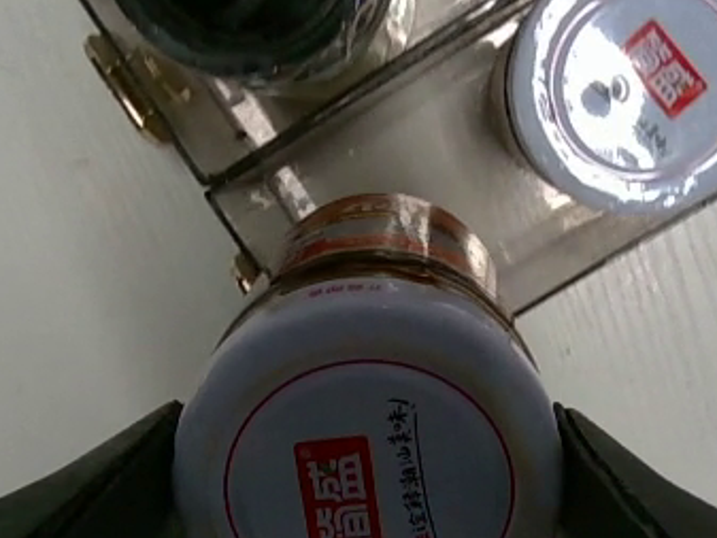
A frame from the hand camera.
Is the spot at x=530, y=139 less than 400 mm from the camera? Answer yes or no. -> Yes.
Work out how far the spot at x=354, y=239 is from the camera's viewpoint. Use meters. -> About 0.156 m.
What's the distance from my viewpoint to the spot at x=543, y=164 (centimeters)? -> About 19.7 cm.
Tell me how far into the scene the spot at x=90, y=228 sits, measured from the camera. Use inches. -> About 12.4 in.
